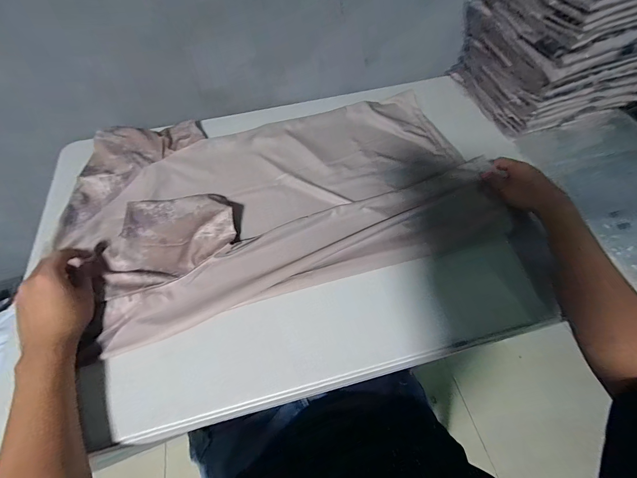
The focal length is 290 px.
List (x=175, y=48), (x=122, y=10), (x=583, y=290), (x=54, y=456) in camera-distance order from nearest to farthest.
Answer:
1. (x=54, y=456)
2. (x=583, y=290)
3. (x=122, y=10)
4. (x=175, y=48)

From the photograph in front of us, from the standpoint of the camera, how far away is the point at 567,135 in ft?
1.980

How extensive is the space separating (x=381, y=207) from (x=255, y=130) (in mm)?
323

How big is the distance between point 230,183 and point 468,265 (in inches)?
18.19

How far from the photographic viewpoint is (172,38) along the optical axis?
1.819ft

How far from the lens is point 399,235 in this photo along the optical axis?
0.494m

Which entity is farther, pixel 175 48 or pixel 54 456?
pixel 175 48

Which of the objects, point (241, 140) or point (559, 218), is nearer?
point (559, 218)

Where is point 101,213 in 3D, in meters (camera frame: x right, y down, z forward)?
(-0.397, -0.047, 0.532)

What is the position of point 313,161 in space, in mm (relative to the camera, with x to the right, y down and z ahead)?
(-10, -157, 591)

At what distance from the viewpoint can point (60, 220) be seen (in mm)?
507

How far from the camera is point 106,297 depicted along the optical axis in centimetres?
43.6

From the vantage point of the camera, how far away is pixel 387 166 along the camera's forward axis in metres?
0.576

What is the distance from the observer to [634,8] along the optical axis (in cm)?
42.6

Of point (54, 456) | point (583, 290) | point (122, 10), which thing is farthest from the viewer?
point (122, 10)

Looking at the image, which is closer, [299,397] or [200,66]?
[299,397]

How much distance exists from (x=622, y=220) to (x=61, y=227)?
960mm

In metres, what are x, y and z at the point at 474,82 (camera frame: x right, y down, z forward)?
(0.361, -0.362, 0.672)

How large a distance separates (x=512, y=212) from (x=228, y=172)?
0.516 m

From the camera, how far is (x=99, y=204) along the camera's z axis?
53.9 cm

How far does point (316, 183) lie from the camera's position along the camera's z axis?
575 millimetres

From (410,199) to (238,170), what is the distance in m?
0.341

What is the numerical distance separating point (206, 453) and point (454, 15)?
0.988m
